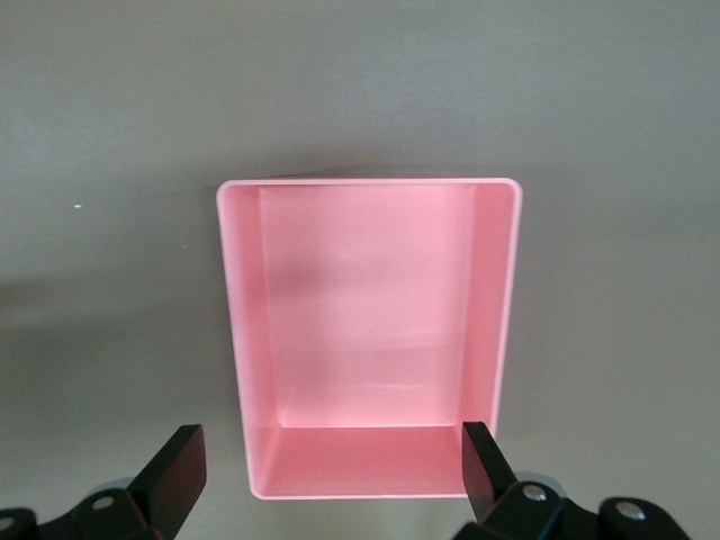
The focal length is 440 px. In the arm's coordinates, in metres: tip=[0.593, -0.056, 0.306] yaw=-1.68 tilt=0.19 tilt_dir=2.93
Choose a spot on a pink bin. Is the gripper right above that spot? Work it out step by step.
Pink bin: at (495, 305)
Where the gripper would land: (354, 239)
Error right in the picture ~ 0.128 m
Error up in the picture ~ -0.043 m
Picture right, in the arm's axes = (cos(yaw), sin(yaw)) = (cos(-1.68), sin(-1.68)) = (-0.109, -0.994)
Picture up, in the arm's axes = (-sin(yaw), cos(yaw)) = (0.994, -0.109)
Move = error right * picture right + error up * picture up = 0.128 * (-0.109, -0.994) + (-0.043) * (0.994, -0.109) = (-0.057, -0.123) m
Goal = tip + move = (0.593, -0.056) + (-0.057, -0.123) = (0.536, -0.179) m
Distance to move = sqrt((-0.057)**2 + (-0.123)**2) = 0.136 m
Lined up (within 0.02 m)? 0.136 >= 0.02, so no
